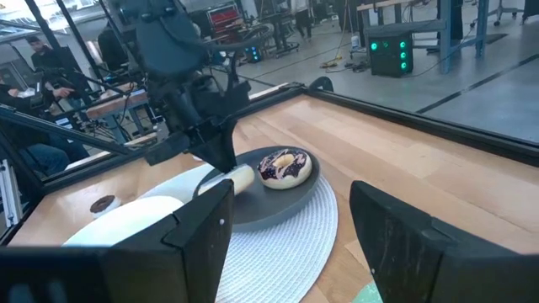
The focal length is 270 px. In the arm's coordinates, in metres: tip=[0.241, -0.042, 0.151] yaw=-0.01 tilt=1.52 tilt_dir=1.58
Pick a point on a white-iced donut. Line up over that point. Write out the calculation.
White-iced donut: pixel (285, 167)
Spot straight below the gripper: below the picture
Offset right in the picture ~ -0.023 m
Offset up in the picture ~ 0.256 m
Picture right, in the arm's axes = (cos(yaw), sin(yaw)) = (cos(-0.01), sin(-0.01)) = (1.000, -0.010)
Picture up, in the arm's axes = (-sin(yaw), cos(yaw)) = (0.010, 1.000)
Move = offset right * picture right + offset up * picture up = -0.023 * (1.000, -0.010) + 0.256 * (0.010, 1.000) = (-0.020, 0.256) m
New position = tip + move = (0.241, -0.042) + (-0.020, 0.256) = (0.221, 0.214) m
Distance to move = sqrt((-0.020)**2 + 0.256**2) = 0.257 m
Lined up to begin with (within 0.02 m)? 0.257 >= 0.02, so no
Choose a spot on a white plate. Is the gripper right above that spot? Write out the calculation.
White plate: pixel (122, 222)
Spot straight below the gripper: below the picture
Offset right in the picture ~ -0.273 m
Offset up in the picture ~ 0.229 m
Picture right, in the arm's axes = (cos(yaw), sin(yaw)) = (cos(-0.01), sin(-0.01)) = (1.000, -0.010)
Picture up, in the arm's axes = (-sin(yaw), cos(yaw)) = (0.010, 1.000)
Move = offset right * picture right + offset up * picture up = -0.273 * (1.000, -0.010) + 0.229 * (0.010, 1.000) = (-0.271, 0.232) m
New position = tip + move = (0.241, -0.042) + (-0.271, 0.232) = (-0.030, 0.190) m
Distance to move = sqrt((-0.271)**2 + 0.232**2) = 0.357 m
Lined up (within 0.02 m)? 0.357 >= 0.02, so no
